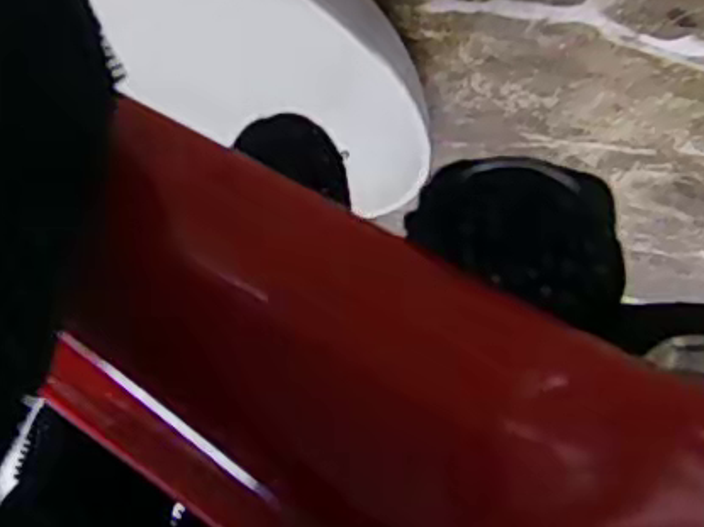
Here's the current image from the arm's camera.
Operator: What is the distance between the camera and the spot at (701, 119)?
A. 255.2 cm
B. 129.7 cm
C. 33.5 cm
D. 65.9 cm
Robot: C
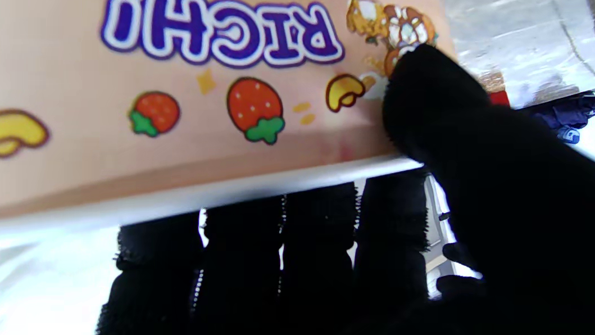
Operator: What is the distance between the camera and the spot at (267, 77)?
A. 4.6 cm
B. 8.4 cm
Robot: B
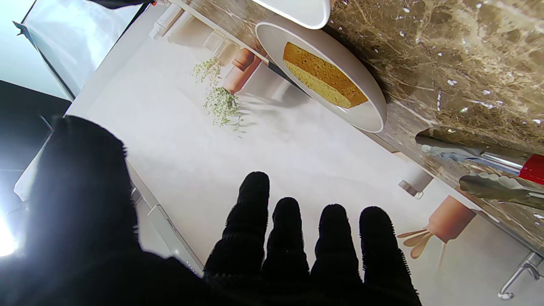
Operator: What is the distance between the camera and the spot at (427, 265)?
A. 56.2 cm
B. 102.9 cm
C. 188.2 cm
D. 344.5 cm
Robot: A
